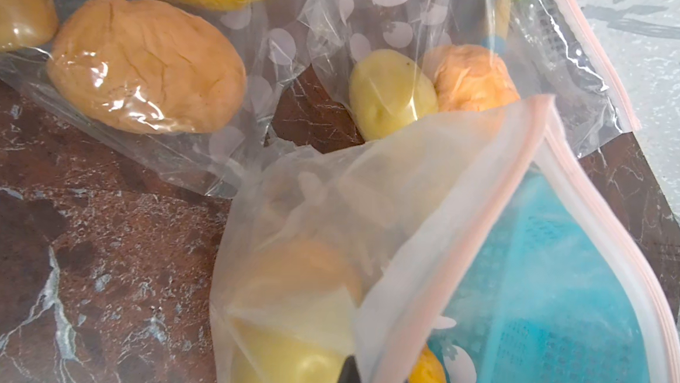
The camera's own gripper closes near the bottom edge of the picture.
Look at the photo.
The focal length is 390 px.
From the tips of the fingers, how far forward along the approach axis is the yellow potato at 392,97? 18.0cm.
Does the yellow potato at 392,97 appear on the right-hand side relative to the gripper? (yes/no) Yes
